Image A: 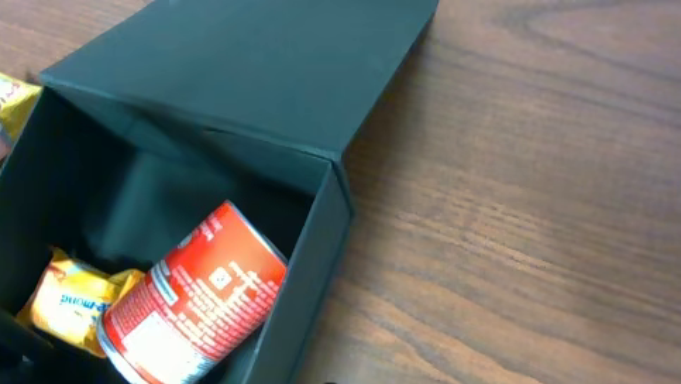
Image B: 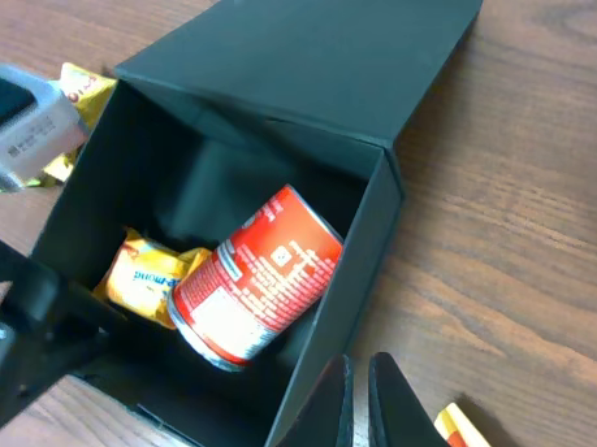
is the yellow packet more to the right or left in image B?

left

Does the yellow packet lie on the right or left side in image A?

left

